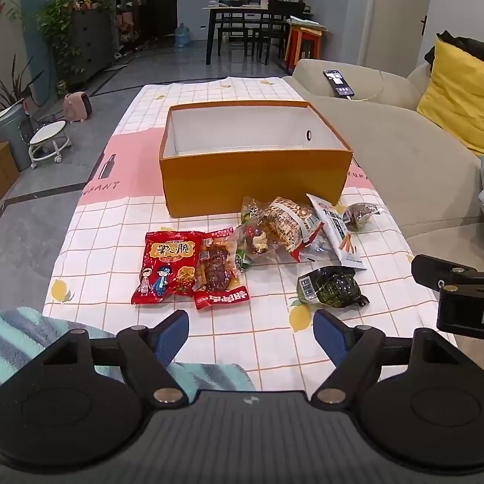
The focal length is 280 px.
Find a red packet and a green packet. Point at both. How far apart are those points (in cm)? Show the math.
Red packet: at (169, 261), depth ≈ 35.8 cm
Green packet: at (333, 286), depth ≈ 34.9 cm
Offset across the image ≈ 21.7 cm
Depth offset = 35.8 − 34.9 = 0.9 cm
Distance = √(offset across the image² + depth offset²) = √(21.7² + 0.9²) = 21.7 cm
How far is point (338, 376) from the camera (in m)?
0.07
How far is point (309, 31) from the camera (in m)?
2.00
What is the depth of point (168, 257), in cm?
36.2
